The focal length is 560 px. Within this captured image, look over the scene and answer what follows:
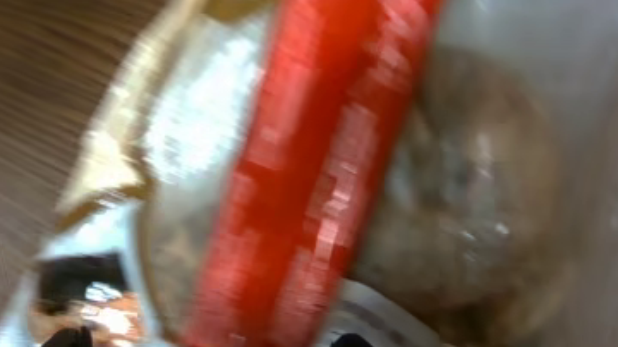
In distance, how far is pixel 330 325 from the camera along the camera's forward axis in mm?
105

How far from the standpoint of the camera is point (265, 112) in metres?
0.104

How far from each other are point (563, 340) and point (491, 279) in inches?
0.59

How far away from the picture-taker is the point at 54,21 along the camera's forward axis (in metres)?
0.174

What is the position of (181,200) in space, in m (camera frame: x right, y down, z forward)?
(-0.030, 0.006, 0.129)

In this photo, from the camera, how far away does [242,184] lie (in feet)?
0.346

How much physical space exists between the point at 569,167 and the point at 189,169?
0.253 feet

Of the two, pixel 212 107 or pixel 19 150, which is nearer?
pixel 212 107

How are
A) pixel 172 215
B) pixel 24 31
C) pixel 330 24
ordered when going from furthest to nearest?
pixel 24 31 → pixel 172 215 → pixel 330 24

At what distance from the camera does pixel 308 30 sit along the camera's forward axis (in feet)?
0.329

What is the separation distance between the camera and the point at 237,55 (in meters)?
0.127

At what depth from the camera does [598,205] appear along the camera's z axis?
0.103 meters

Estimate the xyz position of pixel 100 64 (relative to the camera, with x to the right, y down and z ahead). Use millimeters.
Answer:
(-66, -34, 167)

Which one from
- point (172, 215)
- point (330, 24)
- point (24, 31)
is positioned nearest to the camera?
point (330, 24)

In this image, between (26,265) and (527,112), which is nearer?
(527,112)

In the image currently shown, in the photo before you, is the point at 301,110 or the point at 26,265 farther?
the point at 26,265

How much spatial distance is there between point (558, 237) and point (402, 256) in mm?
26

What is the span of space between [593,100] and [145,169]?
0.312 feet

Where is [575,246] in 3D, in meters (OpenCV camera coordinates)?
(0.044, 0.012, 0.103)

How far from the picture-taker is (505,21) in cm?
10.1

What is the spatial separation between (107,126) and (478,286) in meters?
0.095

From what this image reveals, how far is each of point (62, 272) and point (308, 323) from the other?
0.238 ft

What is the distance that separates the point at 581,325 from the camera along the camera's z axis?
0.102 metres
